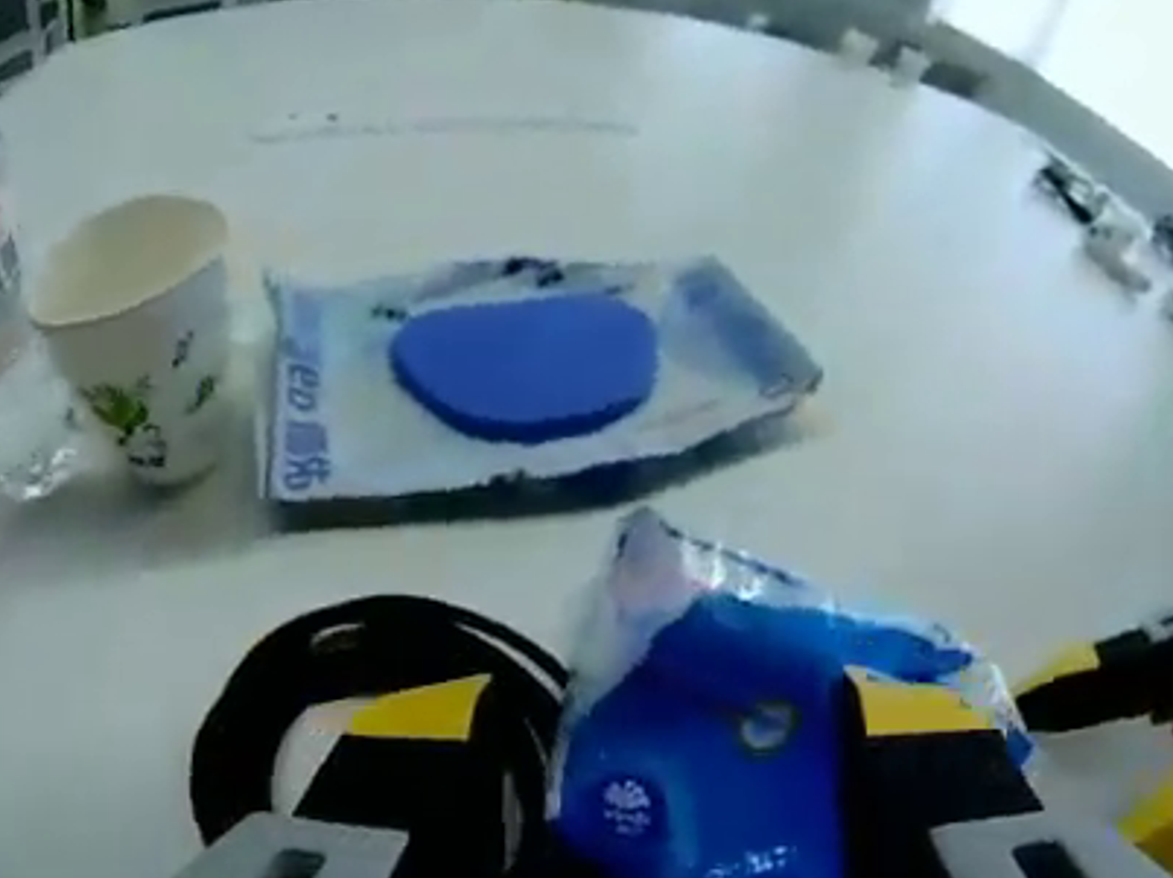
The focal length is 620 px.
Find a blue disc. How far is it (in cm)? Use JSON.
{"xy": [550, 366], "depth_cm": 23.6}
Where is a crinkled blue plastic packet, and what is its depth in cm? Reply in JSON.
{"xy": [698, 724], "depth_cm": 13.0}
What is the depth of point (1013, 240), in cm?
55.5
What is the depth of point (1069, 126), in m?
1.731
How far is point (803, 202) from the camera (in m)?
0.443
